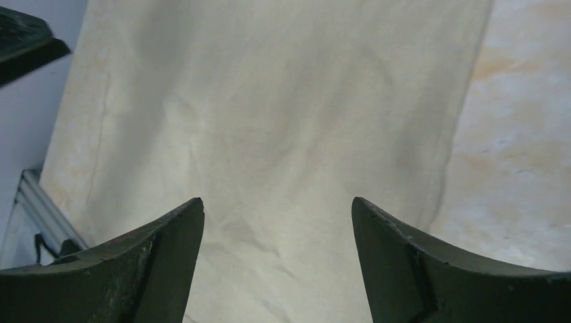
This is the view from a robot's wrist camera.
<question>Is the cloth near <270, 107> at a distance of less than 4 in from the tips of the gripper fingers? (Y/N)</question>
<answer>N</answer>
